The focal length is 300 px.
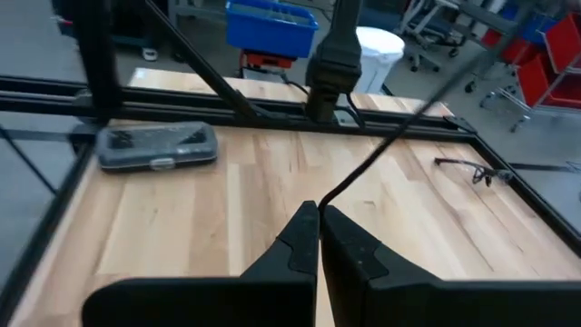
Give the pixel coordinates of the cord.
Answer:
(324, 202)

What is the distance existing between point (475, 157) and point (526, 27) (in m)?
2.965

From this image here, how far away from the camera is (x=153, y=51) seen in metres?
2.112

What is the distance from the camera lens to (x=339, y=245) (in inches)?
3.00

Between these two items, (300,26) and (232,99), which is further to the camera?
(300,26)

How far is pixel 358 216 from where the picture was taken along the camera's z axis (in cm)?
42.3

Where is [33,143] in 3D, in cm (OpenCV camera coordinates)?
(-118.7, -9.6, 133.4)

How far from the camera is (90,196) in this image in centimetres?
35.5

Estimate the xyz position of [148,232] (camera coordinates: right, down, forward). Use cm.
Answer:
(-16.5, 7.8, 33.6)

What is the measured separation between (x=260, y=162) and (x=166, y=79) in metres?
0.287

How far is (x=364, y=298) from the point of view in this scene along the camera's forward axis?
61 millimetres

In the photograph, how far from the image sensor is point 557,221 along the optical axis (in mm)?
490

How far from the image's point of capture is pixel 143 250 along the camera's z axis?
1.048 ft

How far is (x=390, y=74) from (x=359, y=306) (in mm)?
3236

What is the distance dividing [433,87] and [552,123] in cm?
123.2

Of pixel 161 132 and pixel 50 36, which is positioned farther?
pixel 50 36

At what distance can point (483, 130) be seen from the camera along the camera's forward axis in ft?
8.167

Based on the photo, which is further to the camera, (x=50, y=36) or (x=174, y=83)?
(x=50, y=36)
